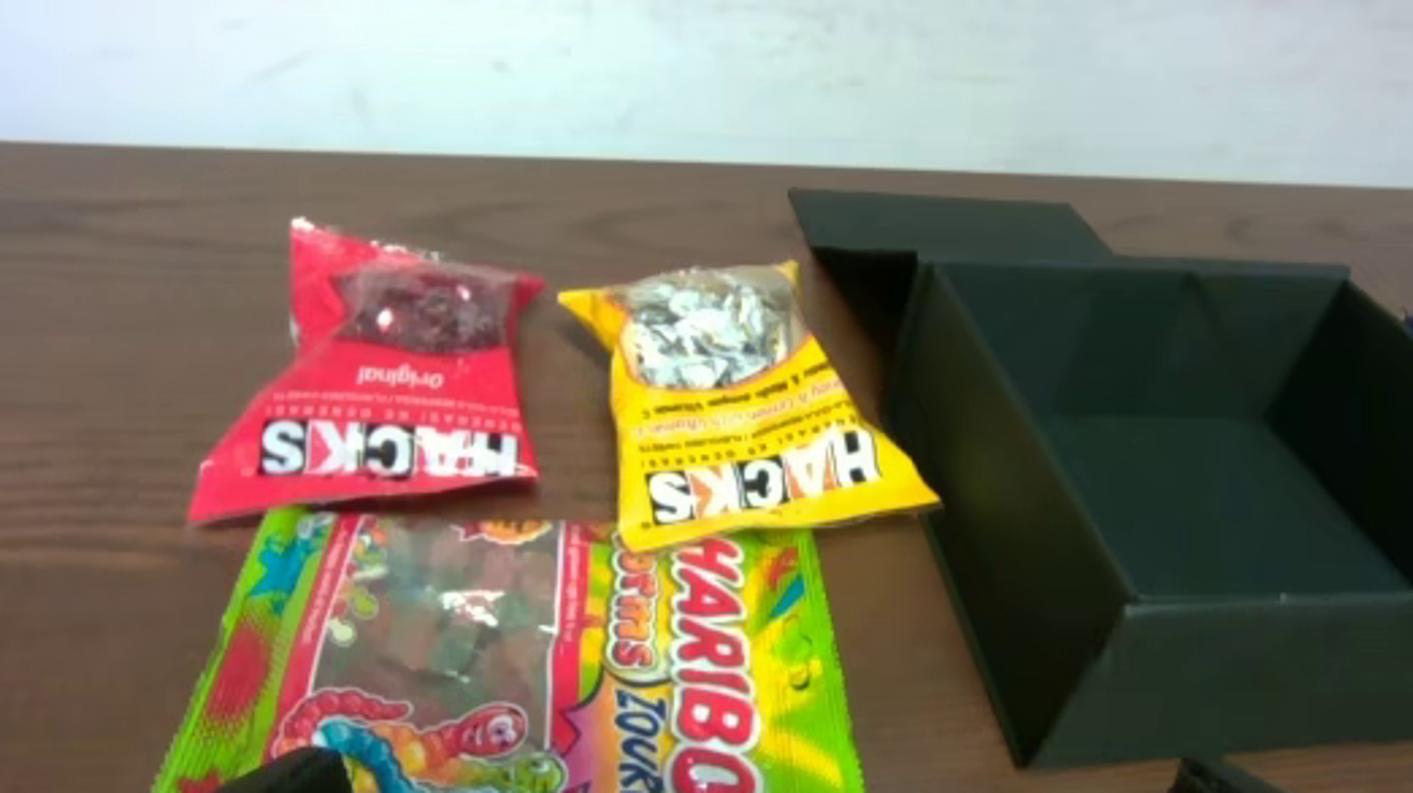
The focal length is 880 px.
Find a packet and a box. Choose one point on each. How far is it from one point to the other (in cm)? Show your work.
Packet: pixel (572, 694), depth ≈ 24.8 cm
Box: pixel (1270, 539), depth ≈ 36.4 cm
Gap in the image plane ≈ 26.9 cm
Depth gap = 36.4 - 24.8 = 11.6 cm
Total distance = sqrt(gap in the image plane^2 + depth gap^2) = sqrt(26.9^2 + 11.6^2) = 29.3 cm
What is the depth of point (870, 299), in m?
0.481
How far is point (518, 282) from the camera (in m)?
0.384
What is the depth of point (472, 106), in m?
0.563
